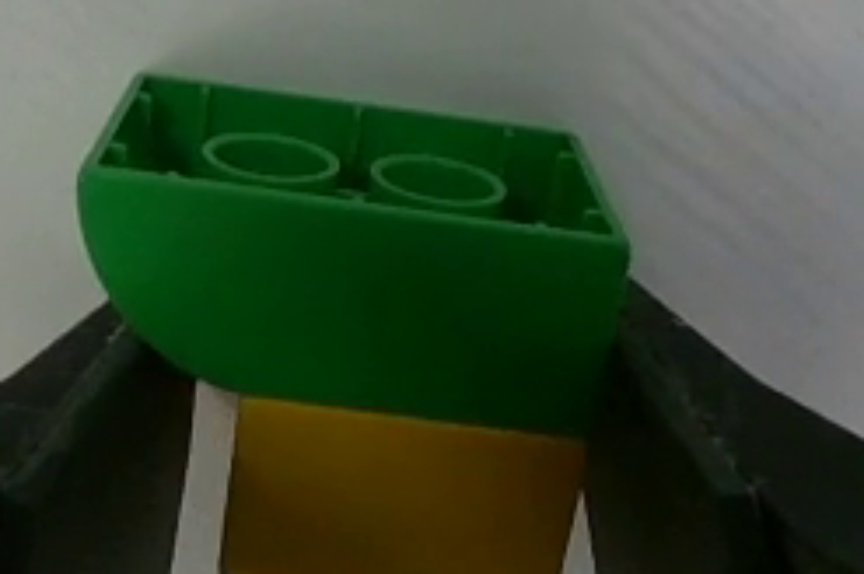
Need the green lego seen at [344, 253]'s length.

4.6 centimetres

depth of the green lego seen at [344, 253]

11.5 centimetres

